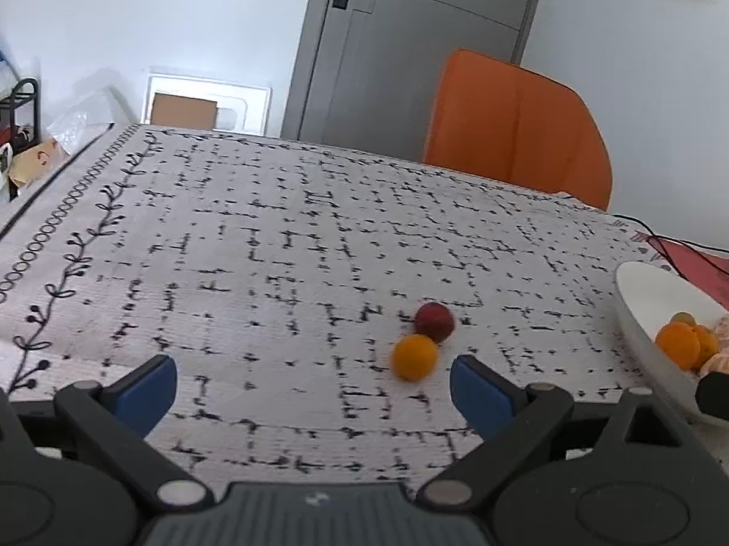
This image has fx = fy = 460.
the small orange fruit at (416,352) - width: 0.024 m
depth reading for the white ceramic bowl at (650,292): 0.339 m
